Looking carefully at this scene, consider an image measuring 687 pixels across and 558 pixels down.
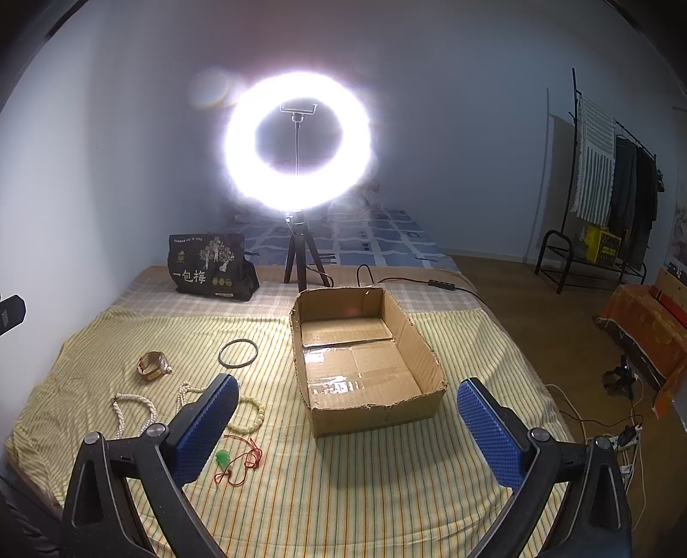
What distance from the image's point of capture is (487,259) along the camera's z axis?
6.162 ft

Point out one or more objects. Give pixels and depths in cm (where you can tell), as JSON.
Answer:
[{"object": "open cardboard box", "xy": [365, 360], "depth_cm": 40.3}, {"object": "pendant", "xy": [223, 457], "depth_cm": 24.4}, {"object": "cable", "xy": [411, 281]}, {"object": "clothes rack", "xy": [609, 180]}]

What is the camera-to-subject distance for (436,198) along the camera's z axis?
1.689 metres

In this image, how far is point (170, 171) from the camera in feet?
2.321

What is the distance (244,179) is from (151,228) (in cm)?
49.6

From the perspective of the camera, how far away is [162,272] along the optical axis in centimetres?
66.3

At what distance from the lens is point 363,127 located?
0.420 m

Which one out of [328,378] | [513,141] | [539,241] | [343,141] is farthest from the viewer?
[539,241]

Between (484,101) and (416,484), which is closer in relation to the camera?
(416,484)

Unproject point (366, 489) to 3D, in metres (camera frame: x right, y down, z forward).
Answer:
(0.021, 0.203, 0.227)

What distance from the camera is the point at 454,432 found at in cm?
28.7

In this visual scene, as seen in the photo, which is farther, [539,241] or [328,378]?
[539,241]

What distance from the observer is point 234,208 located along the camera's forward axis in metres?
1.199

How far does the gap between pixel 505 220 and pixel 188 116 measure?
6.977 feet

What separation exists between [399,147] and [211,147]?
1171mm

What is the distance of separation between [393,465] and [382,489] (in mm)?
35

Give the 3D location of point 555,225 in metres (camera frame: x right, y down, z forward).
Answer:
(1.808, -0.631, 1.687)

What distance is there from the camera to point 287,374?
14.74 inches
